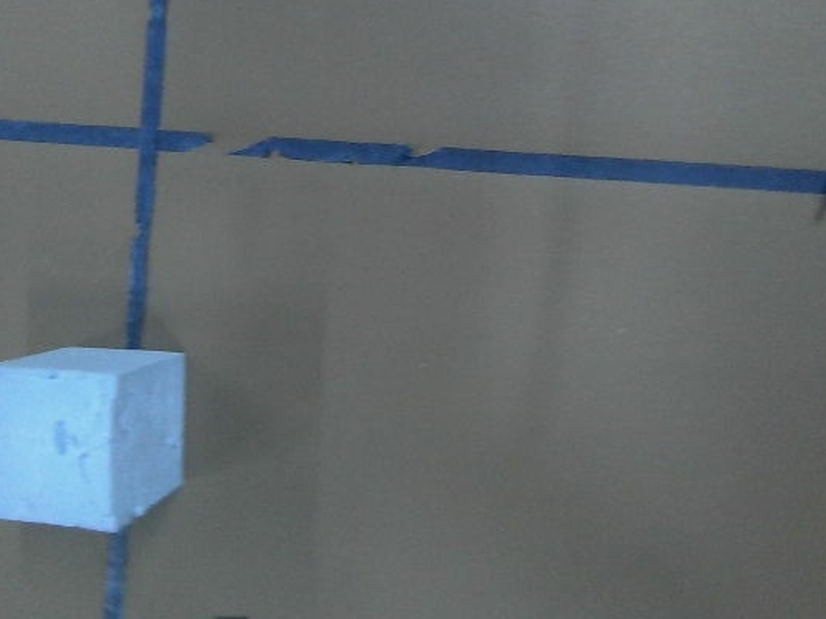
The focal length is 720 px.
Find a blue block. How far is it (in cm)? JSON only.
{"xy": [80, 422], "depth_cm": 28.1}
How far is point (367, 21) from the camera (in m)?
0.333
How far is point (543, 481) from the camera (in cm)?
31.8
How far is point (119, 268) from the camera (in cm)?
34.6
